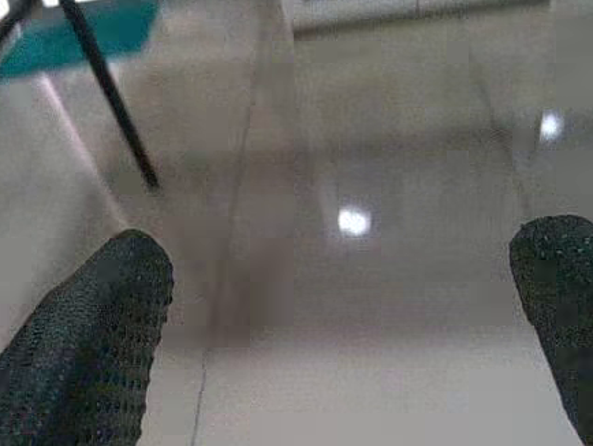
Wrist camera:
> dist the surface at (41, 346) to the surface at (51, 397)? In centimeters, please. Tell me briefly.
0.8 cm
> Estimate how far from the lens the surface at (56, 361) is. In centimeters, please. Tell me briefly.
I'd estimate 6.4 cm.
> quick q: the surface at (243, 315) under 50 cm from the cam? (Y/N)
N.
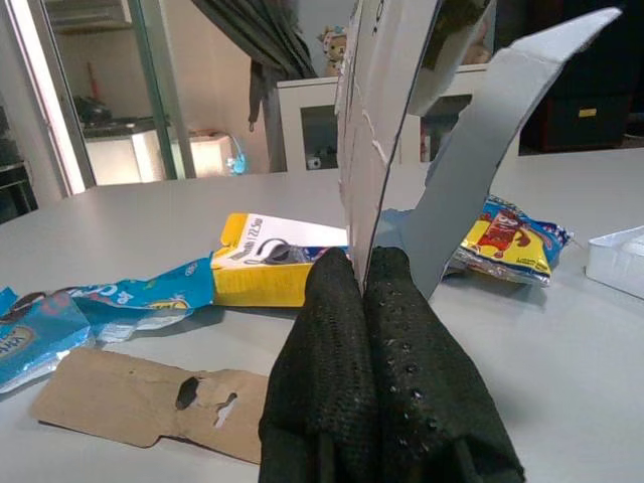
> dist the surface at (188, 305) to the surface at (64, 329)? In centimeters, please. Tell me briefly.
8.2 cm
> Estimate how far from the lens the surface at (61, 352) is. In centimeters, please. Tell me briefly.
I'd estimate 27.2 cm.
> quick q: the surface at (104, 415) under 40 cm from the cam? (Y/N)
Y.
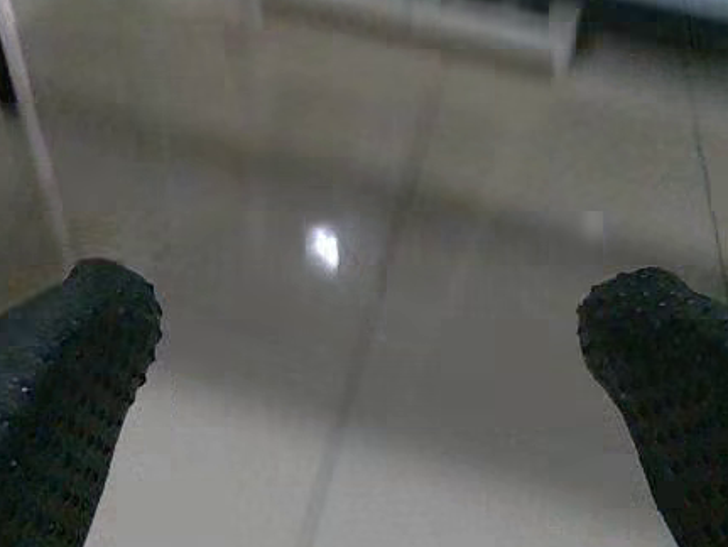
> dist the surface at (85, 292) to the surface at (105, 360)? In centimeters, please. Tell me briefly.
0.9 cm
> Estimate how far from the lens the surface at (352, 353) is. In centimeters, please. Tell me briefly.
I'd estimate 95.5 cm.
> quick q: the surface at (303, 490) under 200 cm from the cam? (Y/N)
Y.
